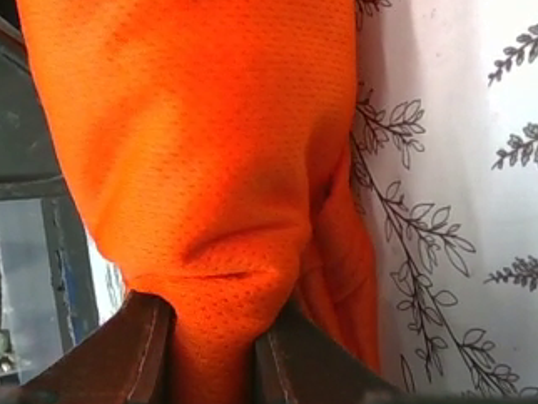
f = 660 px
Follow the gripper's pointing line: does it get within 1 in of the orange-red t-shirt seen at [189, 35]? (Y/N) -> N
